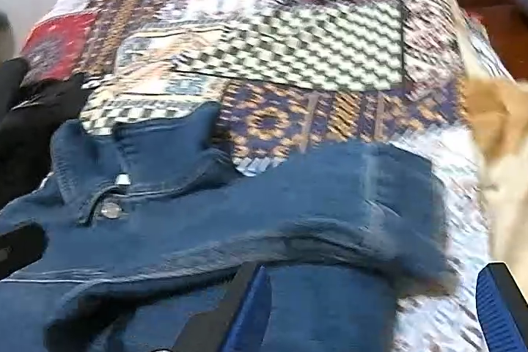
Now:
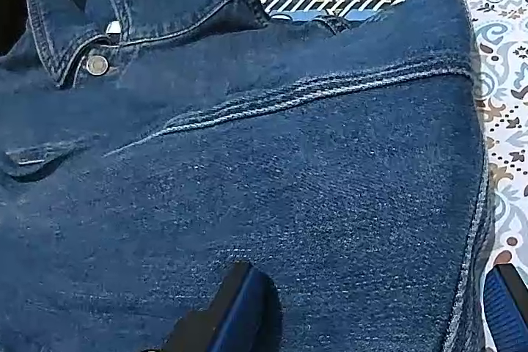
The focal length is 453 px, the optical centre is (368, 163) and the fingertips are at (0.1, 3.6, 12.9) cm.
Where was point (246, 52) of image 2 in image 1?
[225, 204]
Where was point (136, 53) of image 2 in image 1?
[141, 203]
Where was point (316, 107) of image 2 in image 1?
[277, 252]
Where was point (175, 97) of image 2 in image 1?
[173, 239]
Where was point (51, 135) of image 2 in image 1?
[77, 264]
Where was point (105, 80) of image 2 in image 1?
[118, 222]
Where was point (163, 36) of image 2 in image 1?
[161, 190]
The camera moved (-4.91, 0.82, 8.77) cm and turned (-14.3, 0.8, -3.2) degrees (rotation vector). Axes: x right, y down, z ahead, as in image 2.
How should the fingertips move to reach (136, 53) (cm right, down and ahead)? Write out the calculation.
Match in image 1: (141, 203)
Lens distortion: too large to triangulate
Depth ≈ 28.2 cm
Right of the camera ≈ -16.4 cm
Down from the camera ≈ -7.7 cm
Offset = (right, down, depth) − fingertips = (-16.4, -7.7, 28.2) − (0.1, 3.6, 12.9) = (-16.5, -11.3, 15.3) cm
Between the fingers? no
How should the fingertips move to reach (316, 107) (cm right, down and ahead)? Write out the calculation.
Match in image 1: (277, 252)
Lens distortion: too large to triangulate
Depth ≈ 15.8 cm
Right of the camera = (x − centre x) × depth / focal length = (316 − 368) × 15.8 / 453 = -1.8 cm
Down from the camera = (y − centre y) × depth / focal length = (107 − 163) × 15.8 / 453 = -2.0 cm
Offset = (right, down, depth) − fingertips = (-1.8, -2.0, 15.8) − (0.1, 3.6, 12.9) = (-1.9, -5.6, 2.9) cm
Between the fingers? no
